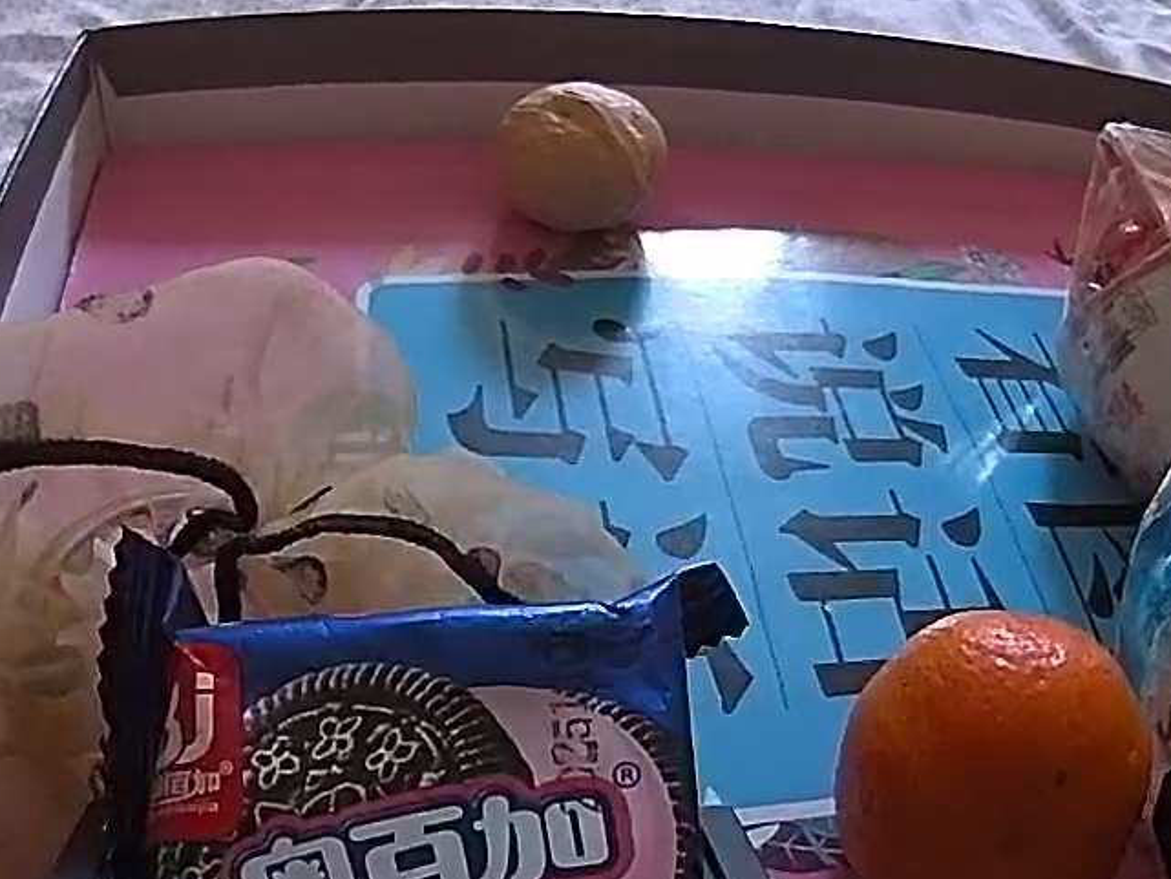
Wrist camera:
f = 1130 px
Q1. Counting the walnut and the drawstring pouch, how many lie further left in the image than the drawstring pouch: none or one?
(A) none
(B) one
A1. A

Q2. Starting a slow downward pan at the top of the picture, which would a viewer see before the other: the walnut or the drawstring pouch?
(A) the walnut
(B) the drawstring pouch
A2. A

Q3. Under the rule 'ignore the drawstring pouch unless it is the nearer of it and the walnut to the lens', is the drawstring pouch ignored?
(A) yes
(B) no
A3. B

Q4. If the drawstring pouch were moved to the other side of the walnut, which way would it travel in the picture, left or right?
(A) right
(B) left
A4. A

Q5. Dragging both straight at the camera, does the drawstring pouch reach it after the walnut?
(A) no
(B) yes
A5. A

